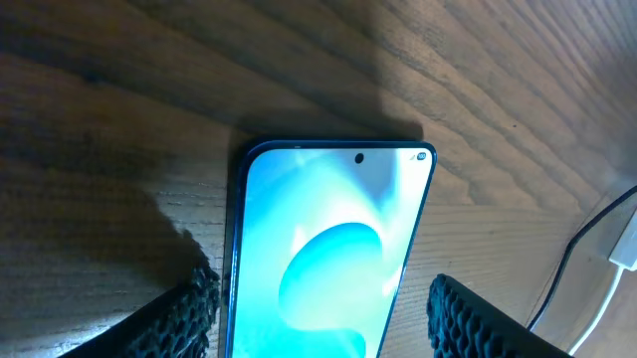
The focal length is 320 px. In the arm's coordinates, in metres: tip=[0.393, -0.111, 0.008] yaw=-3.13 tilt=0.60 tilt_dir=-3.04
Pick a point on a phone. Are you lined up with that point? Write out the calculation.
Phone: at (328, 248)
Where the gripper would land if it went straight down: (297, 272)
Error right in the picture ≈ 0.011 m
Error up in the picture ≈ 0.006 m
Picture right, in the arm's axes = (cos(yaw), sin(yaw)) = (cos(-3.13), sin(-3.13)) = (-1.000, -0.012)
Picture up, in the arm's axes = (-sin(yaw), cos(yaw)) = (0.012, -1.000)
Move = error right * picture right + error up * picture up = 0.011 * (-1.000, -0.012) + 0.006 * (0.012, -1.000) = (-0.011, -0.006) m
New position = tip + move = (0.393, -0.111) + (-0.011, -0.006) = (0.382, -0.117) m
Length of the move = sqrt((-0.011)^2 + (-0.006)^2) = 0.013 m
Lined up (within 0.02 m)? 0.013 < 0.02, so yes
